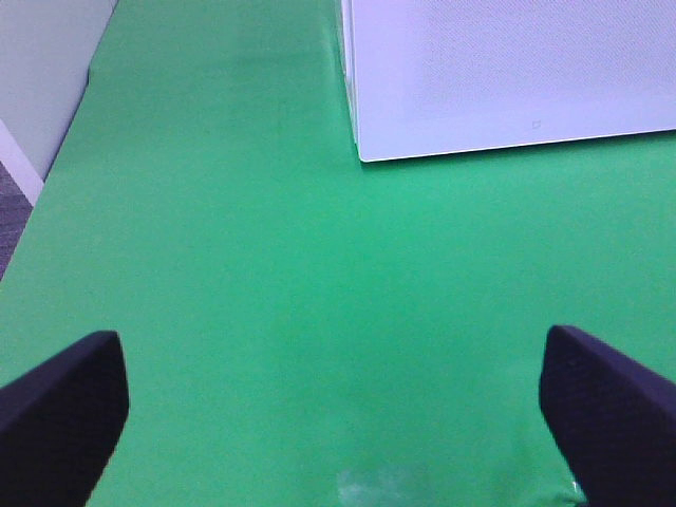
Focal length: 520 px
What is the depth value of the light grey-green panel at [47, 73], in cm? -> about 64.6 cm
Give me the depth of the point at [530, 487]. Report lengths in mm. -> about 335 mm
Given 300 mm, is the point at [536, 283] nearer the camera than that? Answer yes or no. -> no
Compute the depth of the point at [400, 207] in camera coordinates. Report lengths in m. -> about 0.517 m
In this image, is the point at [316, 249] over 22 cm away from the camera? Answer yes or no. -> yes
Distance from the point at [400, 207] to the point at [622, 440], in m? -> about 0.428 m
